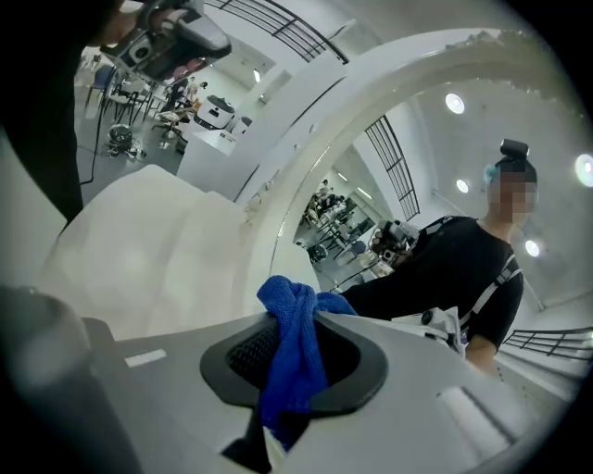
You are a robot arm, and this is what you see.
Pixel (294,181) vs pixel (295,314): is the first one nearer the camera?
[A] No [B] Yes
A
Say whether pixel (220,133) is located less than 500 mm from the camera that shot this.
[A] No [B] Yes
A
From the camera's point of view, is pixel (288,343) more than 140 mm away?
[A] Yes [B] No
B
the depth at pixel (309,320)?
[A] 188 mm [B] 88 mm
B
In terms of distance to the camera, which is greater: pixel (236,187) or pixel (269,363)?
[A] pixel (236,187) [B] pixel (269,363)
A
